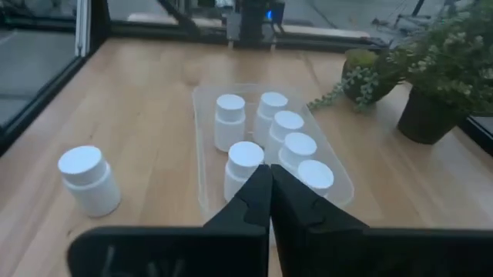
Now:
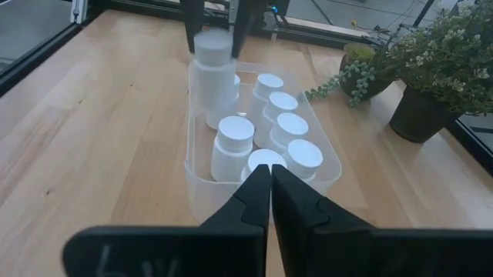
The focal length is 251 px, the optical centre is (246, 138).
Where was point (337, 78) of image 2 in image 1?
[340, 85]
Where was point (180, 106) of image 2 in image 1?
[188, 130]
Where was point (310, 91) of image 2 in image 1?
[315, 101]
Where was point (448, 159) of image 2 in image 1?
[462, 159]
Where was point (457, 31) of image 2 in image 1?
[458, 34]
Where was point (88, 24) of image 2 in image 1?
[92, 55]
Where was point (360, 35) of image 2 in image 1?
[360, 36]
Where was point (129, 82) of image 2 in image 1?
[136, 111]
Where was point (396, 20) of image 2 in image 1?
[395, 10]
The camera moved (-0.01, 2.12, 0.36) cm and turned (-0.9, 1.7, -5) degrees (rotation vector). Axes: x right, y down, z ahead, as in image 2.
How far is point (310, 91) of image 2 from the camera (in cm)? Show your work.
Same point in image 1: (315, 101)
Lens distortion: small
Corrected for the turn = (315, 101) rotated by (0.9, -1.7, 5) degrees = (310, 103)
Parallax in y = 103 − 91 = 12 px
Pixels from centre = 103 − 138 = -35 px
Depth = (focal length × move down − pixels from centre × move ahead) ÷ parallax = (251 × 2.12 − (-35) × 0.36) ÷ 12 = (532.12 − (-12.6)) ÷ 12 = 544.72 ÷ 12 = 45.4 cm
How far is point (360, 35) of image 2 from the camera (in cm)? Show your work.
Same point in image 1: (360, 36)
Lens distortion: small
Corrected for the turn = (360, 36) rotated by (0.9, -1.7, 5) degrees = (360, 43)
Parallax in y = 43 − 35 = 8 px, too small to triangulate
Estimated depth ≈ 71.4 cm
